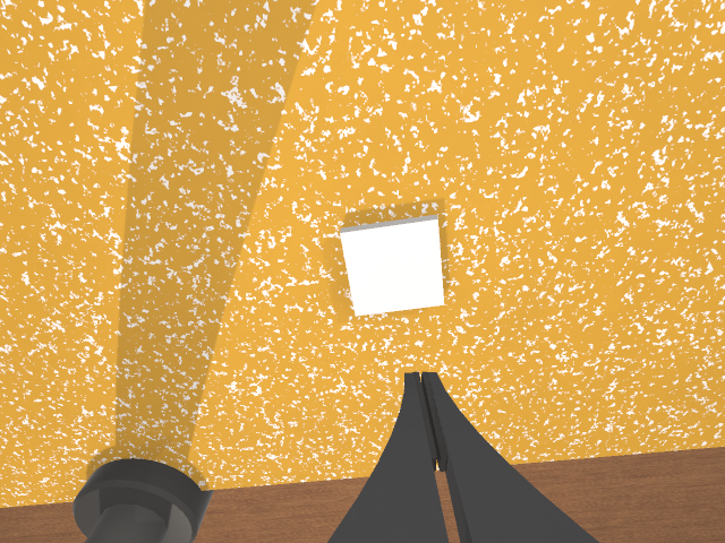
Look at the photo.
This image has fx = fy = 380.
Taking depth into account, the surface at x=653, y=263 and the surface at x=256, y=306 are 22.2cm apart.
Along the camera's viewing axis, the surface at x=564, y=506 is 143.0cm out.
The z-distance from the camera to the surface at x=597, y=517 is 145.5cm.
